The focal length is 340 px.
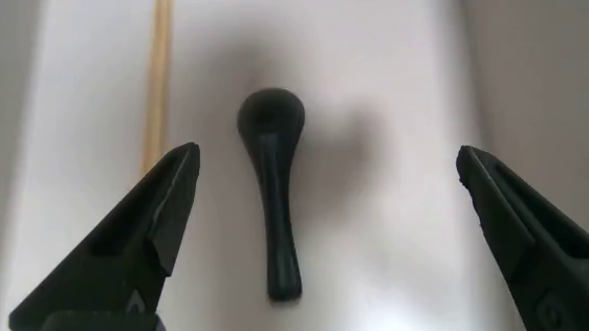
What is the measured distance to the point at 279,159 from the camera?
0.244m

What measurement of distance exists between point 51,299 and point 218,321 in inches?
7.06

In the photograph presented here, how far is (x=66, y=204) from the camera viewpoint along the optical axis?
0.248m

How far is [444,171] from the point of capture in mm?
213

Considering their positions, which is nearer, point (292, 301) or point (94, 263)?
point (94, 263)

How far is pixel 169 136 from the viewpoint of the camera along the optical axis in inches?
10.21

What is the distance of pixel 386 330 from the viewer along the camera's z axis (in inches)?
8.82

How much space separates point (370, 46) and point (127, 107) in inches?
7.62

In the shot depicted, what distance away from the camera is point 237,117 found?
263mm

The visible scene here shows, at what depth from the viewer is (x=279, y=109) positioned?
248 mm

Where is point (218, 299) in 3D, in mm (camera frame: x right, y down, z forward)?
(-52, 91, 236)

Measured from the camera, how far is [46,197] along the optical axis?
24.8 cm

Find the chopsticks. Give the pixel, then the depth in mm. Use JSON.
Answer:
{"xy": [162, 80], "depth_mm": 267}

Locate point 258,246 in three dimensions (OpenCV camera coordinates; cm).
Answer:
(-2.5, 5.7, 24.2)

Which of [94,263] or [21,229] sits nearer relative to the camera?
[94,263]

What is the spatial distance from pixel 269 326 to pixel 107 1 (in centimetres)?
27.9

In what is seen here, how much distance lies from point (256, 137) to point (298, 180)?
44mm

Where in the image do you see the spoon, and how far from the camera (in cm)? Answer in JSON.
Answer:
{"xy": [273, 201], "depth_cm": 23.8}
